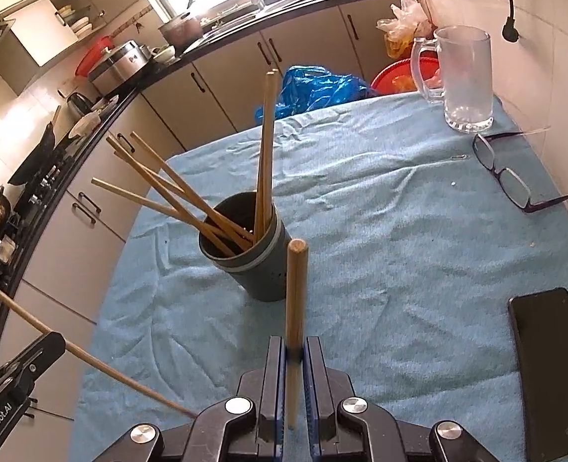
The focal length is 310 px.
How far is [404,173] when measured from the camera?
37.5 cm

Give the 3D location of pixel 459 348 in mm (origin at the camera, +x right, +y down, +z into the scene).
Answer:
(160, 103, 229)

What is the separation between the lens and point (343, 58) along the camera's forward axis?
1.248m

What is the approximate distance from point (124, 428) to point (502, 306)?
467 millimetres

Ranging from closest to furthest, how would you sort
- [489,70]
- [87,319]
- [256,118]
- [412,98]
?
[489,70] < [412,98] < [256,118] < [87,319]

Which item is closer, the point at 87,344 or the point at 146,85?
the point at 87,344

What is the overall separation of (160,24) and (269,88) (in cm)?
197.9

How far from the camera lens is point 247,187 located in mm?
485

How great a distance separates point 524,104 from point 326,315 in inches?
24.66

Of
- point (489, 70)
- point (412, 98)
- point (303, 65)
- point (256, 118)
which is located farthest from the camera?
point (303, 65)

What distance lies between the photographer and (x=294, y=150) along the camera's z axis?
1.642 ft

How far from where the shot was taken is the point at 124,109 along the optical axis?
130.3 cm

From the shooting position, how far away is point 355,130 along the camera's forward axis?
0.476 meters

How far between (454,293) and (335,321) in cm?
12.5

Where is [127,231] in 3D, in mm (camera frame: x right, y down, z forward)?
(-702, -15, 1249)

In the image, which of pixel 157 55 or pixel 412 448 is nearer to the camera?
pixel 412 448

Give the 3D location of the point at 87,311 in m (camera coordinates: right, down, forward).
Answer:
(-0.749, 0.282, 0.958)

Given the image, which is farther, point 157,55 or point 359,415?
point 157,55

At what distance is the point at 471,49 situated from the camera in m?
0.285

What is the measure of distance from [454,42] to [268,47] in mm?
1156

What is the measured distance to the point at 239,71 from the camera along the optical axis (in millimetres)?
1342

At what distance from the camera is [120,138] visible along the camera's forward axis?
1269mm

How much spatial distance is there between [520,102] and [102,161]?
4.833 ft
